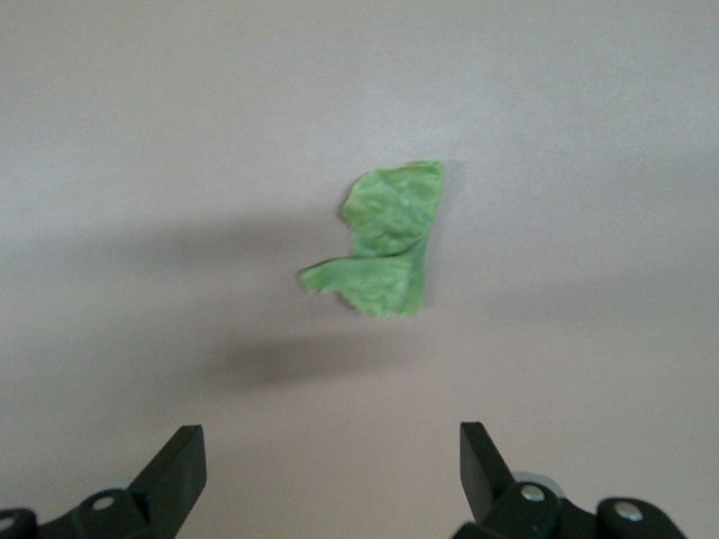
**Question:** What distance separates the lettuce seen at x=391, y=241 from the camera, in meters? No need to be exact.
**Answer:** 0.31

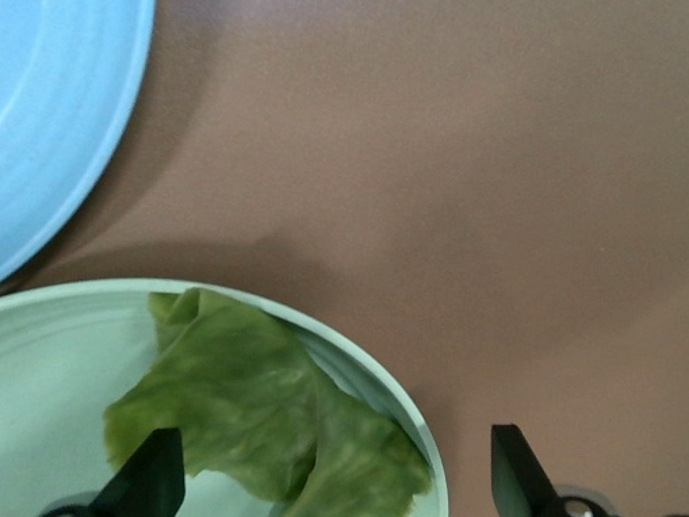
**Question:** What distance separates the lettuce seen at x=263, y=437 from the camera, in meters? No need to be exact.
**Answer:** 0.15

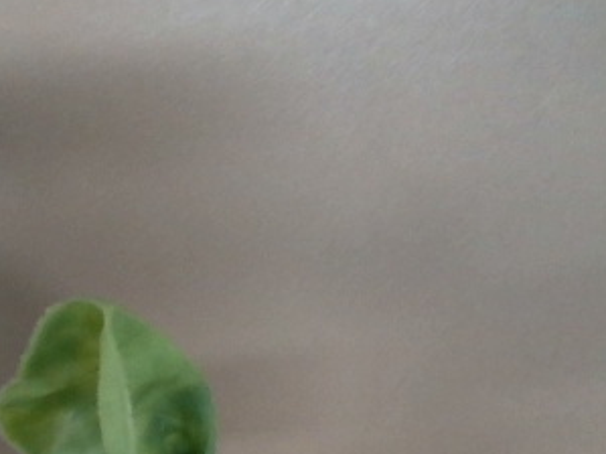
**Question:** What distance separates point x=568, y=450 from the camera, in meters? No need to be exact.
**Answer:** 0.27

